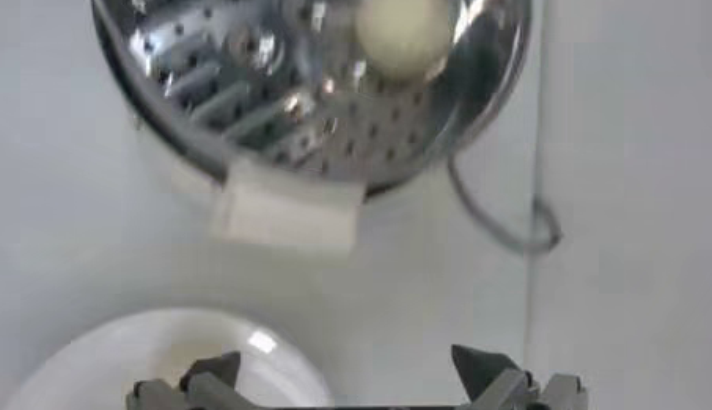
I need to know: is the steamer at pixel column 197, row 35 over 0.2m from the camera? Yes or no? yes
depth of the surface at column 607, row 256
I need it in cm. I'd estimate 50.3cm.
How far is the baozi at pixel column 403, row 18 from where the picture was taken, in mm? 376mm or so.
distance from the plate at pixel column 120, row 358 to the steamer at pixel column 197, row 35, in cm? Close to 27.3cm.
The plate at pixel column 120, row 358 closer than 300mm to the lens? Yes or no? no
